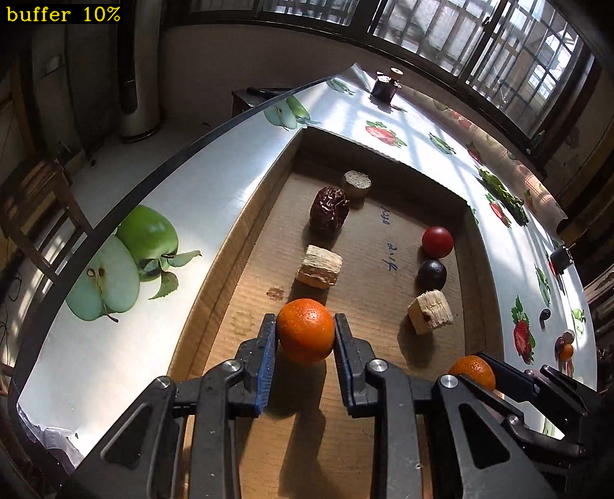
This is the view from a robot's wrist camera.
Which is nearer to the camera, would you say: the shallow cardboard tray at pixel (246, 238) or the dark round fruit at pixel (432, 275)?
the shallow cardboard tray

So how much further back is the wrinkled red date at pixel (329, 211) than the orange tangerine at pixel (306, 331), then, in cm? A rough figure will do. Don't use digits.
six centimetres

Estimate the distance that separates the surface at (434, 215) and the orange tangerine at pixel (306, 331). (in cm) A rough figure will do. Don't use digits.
twenty-one centimetres

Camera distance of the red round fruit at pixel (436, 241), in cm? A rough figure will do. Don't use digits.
eighteen centimetres

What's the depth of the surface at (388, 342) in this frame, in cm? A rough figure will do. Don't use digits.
fourteen centimetres

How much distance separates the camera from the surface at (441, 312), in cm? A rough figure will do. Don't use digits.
thirteen centimetres

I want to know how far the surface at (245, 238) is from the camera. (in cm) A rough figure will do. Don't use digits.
fourteen centimetres

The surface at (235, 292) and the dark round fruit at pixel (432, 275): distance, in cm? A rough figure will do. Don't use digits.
fourteen centimetres

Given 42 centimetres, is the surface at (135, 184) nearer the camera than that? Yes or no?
no

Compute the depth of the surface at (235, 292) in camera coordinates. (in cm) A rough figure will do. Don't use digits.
fourteen centimetres

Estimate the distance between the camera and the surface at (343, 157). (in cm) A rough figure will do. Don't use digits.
twenty-one centimetres

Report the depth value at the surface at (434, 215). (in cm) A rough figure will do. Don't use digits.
twenty-three centimetres

